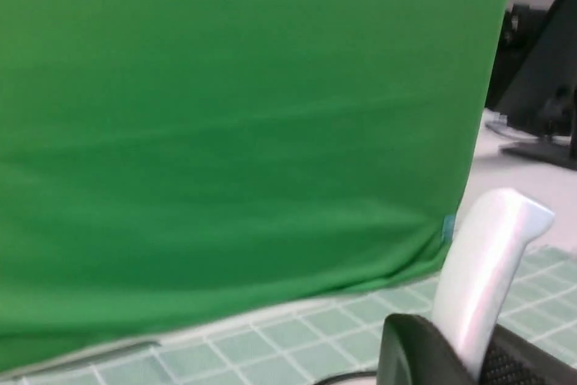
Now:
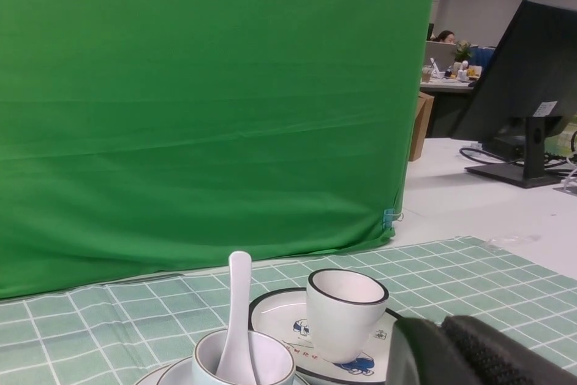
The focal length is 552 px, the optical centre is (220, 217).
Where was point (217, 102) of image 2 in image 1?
[209, 55]
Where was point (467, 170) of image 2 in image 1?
[502, 150]
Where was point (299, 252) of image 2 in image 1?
[332, 288]
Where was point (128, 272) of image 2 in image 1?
[64, 349]
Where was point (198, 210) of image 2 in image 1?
[180, 240]
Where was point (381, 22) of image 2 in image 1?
out of view
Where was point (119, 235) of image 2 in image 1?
[43, 292]
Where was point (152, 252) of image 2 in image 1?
[104, 315]
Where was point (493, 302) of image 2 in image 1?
out of view
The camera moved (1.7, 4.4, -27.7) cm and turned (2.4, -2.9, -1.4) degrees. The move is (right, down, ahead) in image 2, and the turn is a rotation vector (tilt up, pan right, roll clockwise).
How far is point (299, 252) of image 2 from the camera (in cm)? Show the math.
In image 1: (332, 288)
Lens distortion: small
With the camera's turn undone = (332, 288) rotated by (-2.4, 2.9, 1.4) degrees = (360, 316)
Parallax in y = 316 - 252 = 64 px
Pixels from centre = 316 - 217 = 99 px
Depth = (focal length * move down - pixels from centre * move ahead) / parallax = (552 * 4.4 - 99 * (-27.7)) / 64 = (2428.8 - (-2742.3)) / 64 = 5171.1 / 64 = 80.8 cm
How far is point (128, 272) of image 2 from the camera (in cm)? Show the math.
In image 1: (64, 349)
Lens distortion: small
With the camera's turn undone = (64, 349) rotated by (-2.4, 2.9, 1.4) degrees = (89, 368)
Parallax in y = 368 - 272 = 96 px
Pixels from centre = 368 - 217 = 151 px
Depth = (focal length * move down - pixels from centre * move ahead) / parallax = (552 * 4.4 - 151 * (-27.7)) / 96 = (2428.8 - (-4182.7)) / 96 = 6611.5 / 96 = 68.9 cm
